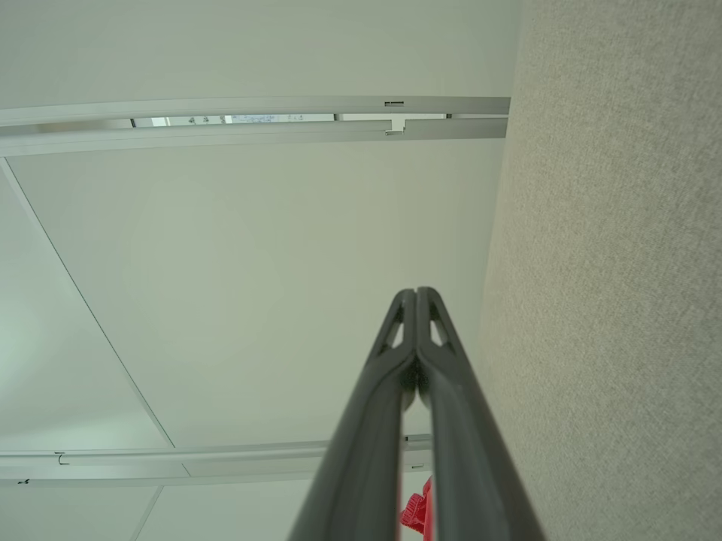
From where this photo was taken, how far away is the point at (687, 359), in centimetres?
14.7
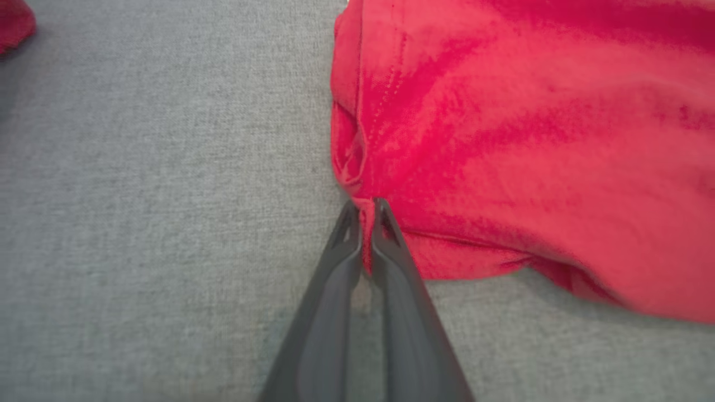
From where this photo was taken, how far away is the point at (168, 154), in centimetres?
10.4
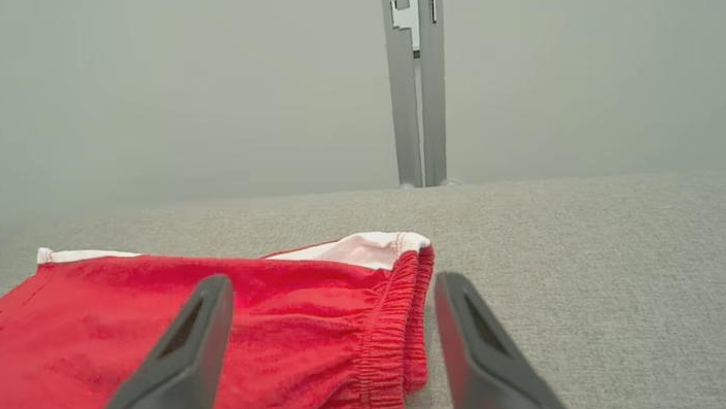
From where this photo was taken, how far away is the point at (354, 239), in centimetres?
29.1
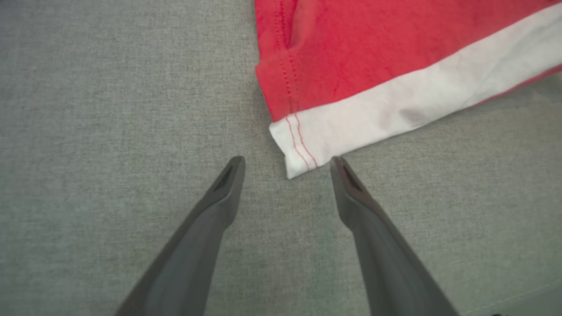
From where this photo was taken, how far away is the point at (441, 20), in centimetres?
13.6
